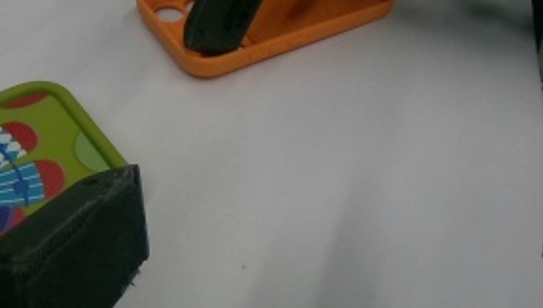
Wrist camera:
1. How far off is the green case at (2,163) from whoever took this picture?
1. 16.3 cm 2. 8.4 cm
1
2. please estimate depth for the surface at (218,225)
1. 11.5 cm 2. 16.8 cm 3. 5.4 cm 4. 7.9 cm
2
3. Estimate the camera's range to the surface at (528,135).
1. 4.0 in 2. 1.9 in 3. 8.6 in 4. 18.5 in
3
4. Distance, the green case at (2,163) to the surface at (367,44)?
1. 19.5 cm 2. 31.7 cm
1
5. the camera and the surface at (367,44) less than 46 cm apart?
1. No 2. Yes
2
